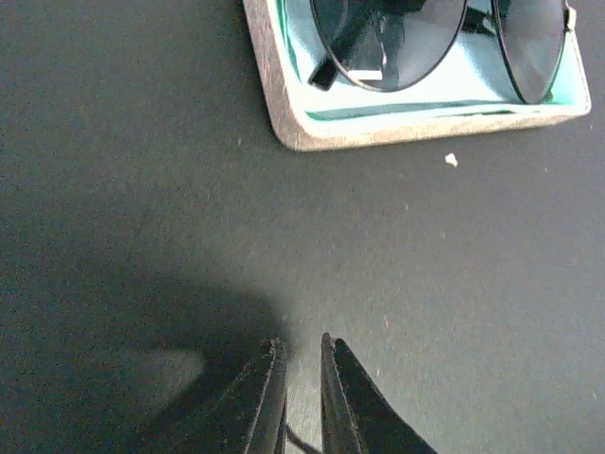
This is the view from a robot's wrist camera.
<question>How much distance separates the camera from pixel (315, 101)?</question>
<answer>11.5 cm.</answer>
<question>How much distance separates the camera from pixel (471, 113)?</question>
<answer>12.9 cm.</answer>
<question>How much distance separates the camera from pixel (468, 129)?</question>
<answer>14.4 cm.</answer>
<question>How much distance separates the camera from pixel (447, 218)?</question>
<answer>14.2 cm.</answer>
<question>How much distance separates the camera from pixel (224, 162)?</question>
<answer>10.2 cm.</answer>
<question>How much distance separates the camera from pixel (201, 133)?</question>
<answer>10.0 cm.</answer>
